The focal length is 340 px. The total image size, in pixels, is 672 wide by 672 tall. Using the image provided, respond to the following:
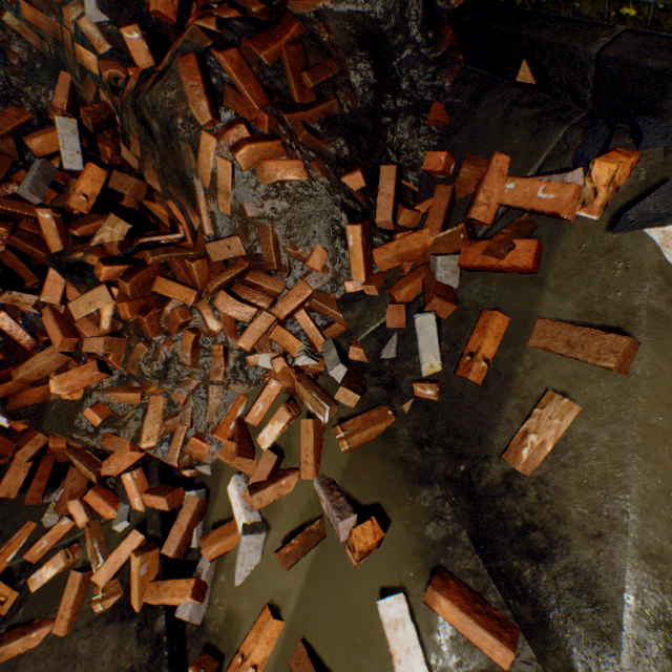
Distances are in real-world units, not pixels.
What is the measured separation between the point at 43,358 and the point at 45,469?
0.91m

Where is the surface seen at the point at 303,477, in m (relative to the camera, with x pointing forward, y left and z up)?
(1.81, 0.17, -0.76)

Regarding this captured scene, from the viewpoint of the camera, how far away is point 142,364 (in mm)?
2080

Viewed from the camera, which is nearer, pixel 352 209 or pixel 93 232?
pixel 352 209

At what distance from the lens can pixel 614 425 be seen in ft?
3.76

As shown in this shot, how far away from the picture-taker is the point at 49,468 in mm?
2461

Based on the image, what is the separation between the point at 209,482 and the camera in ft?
7.18

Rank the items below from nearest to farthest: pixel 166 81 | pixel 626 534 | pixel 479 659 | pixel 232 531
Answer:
pixel 626 534, pixel 479 659, pixel 166 81, pixel 232 531

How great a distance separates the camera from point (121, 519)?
7.22 feet

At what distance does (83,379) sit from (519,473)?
2415mm

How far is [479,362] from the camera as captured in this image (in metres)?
1.44

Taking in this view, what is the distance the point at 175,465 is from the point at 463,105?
276 centimetres

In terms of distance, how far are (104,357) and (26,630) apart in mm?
1643

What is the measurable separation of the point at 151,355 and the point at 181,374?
0.21 meters

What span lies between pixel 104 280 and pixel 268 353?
110 centimetres

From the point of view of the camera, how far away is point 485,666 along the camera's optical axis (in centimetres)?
120

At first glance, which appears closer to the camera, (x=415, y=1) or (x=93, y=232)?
(x=415, y=1)

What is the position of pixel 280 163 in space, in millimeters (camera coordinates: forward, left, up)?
(1705, 280, 877)

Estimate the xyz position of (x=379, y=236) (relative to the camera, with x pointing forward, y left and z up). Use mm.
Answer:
(1910, -248, 564)

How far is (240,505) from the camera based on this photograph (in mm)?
1893

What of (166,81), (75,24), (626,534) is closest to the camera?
(626,534)

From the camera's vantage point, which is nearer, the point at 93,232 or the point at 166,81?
the point at 166,81

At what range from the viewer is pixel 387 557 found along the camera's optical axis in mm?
1499
